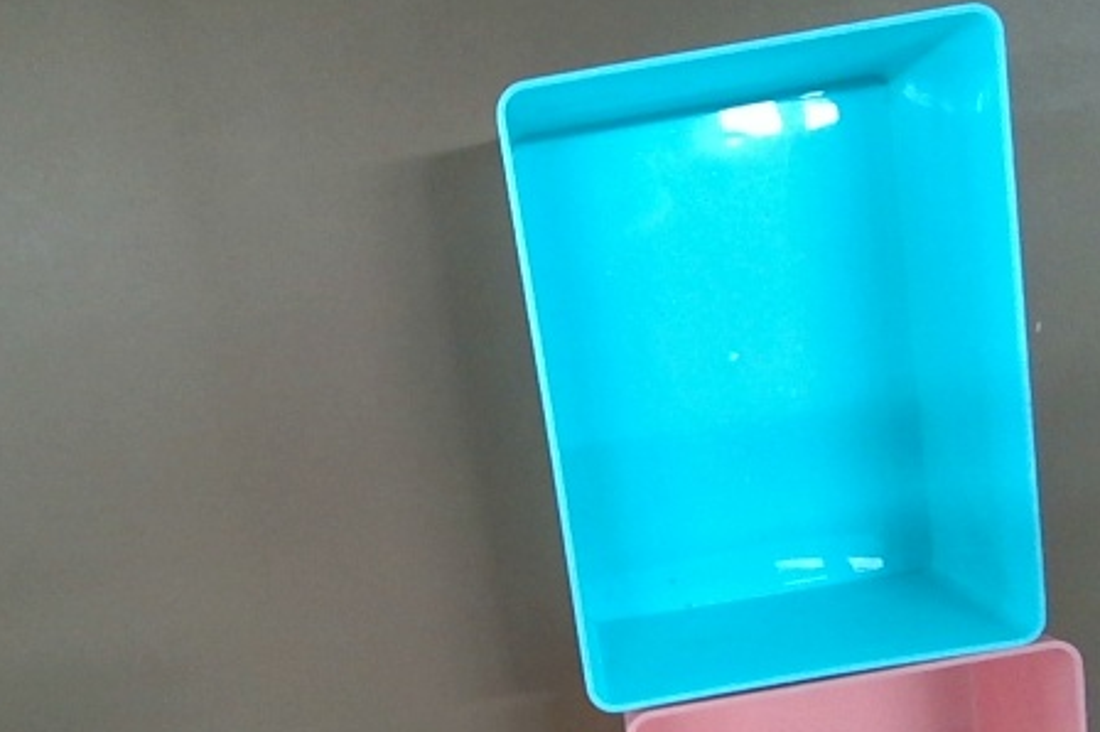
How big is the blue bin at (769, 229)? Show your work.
Real size ≈ 32.0 cm
Edge pixels: (745, 45), (843, 671)
Size in pixels = sqrt((843 - 745)^2 + (671 - 45)^2) = 634 px
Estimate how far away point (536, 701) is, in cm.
59.8
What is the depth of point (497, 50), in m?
0.542
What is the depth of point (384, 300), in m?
0.563
